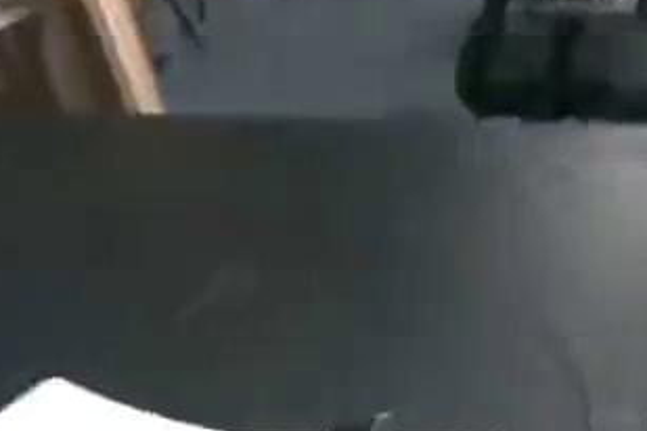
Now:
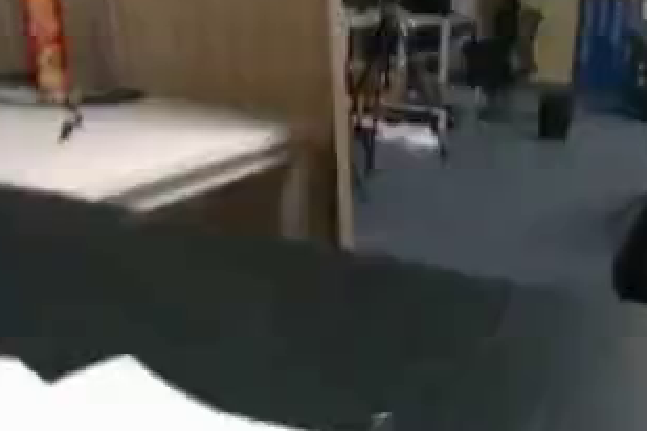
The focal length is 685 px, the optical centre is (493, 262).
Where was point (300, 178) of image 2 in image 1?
[58, 30]
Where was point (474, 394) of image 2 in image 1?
[151, 255]
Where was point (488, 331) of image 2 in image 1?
[191, 177]
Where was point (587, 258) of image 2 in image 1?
[449, 74]
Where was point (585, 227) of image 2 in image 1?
[445, 41]
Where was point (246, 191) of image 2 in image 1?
out of view
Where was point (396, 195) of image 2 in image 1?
[237, 37]
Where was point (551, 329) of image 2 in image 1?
[268, 162]
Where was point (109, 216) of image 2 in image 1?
out of view
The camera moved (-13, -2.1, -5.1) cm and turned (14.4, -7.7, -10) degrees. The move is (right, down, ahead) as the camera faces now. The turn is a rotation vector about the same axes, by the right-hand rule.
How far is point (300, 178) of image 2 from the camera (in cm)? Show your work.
In image 1: (58, 30)
Lens distortion: too large to triangulate
Depth ~ 129.9 cm
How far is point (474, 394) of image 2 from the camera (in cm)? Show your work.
In image 1: (151, 255)
Lens distortion: small
With the camera's turn undone = (151, 255) rotated by (-14.4, 7.7, 10) degrees = (246, 375)
Parallax in x = 246 - 474 = -228 px
Pixels from centre = 246 - 493 = -247 px
Depth = (focal length * move right - pixels from centre * move ahead) / parallax = (685 * (-13) - (-247) * (-5.1)) / (-228) = (-8905 - 1259.7) / (-228) = -10164.7 / (-228) = 44.6 cm
